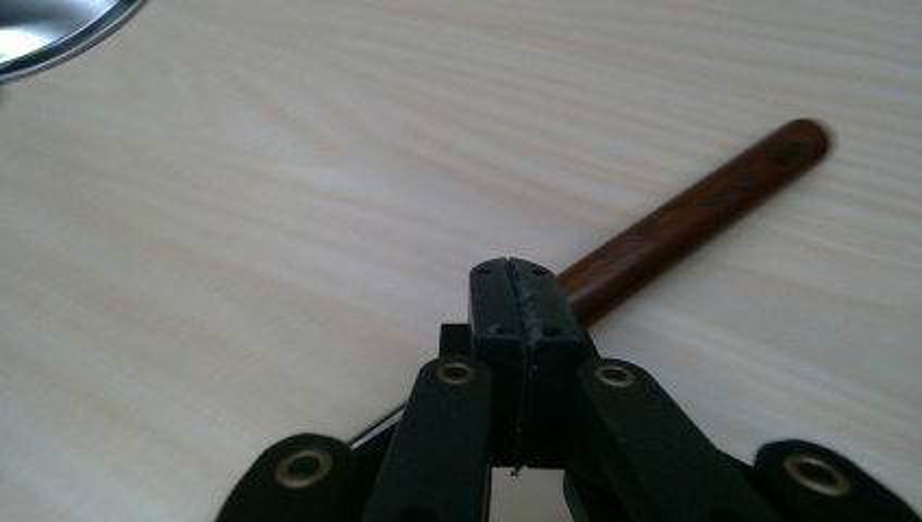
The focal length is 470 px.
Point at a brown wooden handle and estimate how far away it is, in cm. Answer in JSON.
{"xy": [609, 275], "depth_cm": 14.1}
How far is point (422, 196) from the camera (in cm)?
16.7
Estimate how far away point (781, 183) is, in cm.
15.2
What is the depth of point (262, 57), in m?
0.200
